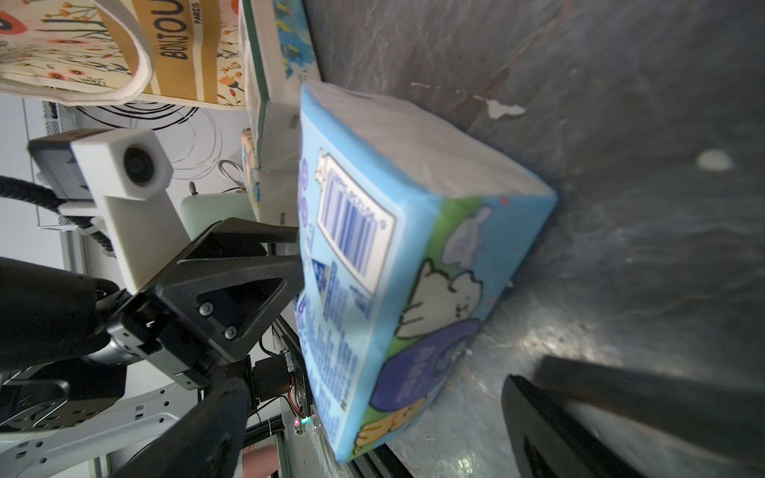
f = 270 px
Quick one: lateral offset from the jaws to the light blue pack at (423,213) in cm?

1.0 centimetres to the right

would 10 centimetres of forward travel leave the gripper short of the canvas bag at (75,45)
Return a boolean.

True

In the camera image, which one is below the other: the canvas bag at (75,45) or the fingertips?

The fingertips

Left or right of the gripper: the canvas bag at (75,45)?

Left

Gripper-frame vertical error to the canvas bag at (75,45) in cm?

12.9 centimetres up

